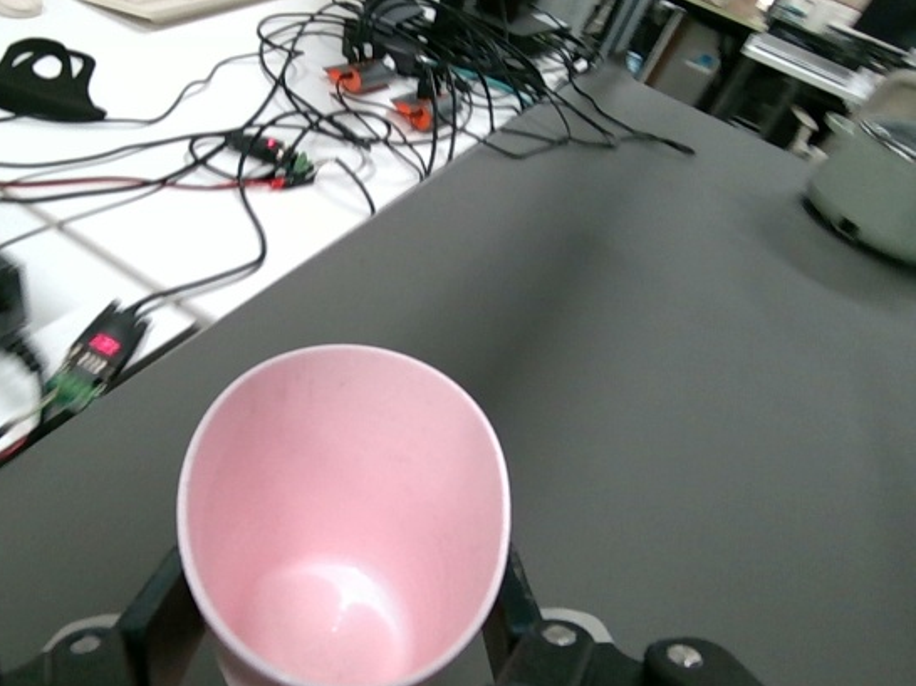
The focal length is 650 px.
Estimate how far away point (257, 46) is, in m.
0.915
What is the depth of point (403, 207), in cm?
69.2
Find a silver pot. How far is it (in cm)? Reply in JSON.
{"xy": [861, 188], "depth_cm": 96.3}
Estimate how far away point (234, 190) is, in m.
0.634
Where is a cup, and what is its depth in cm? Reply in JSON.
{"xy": [343, 490], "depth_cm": 18.2}
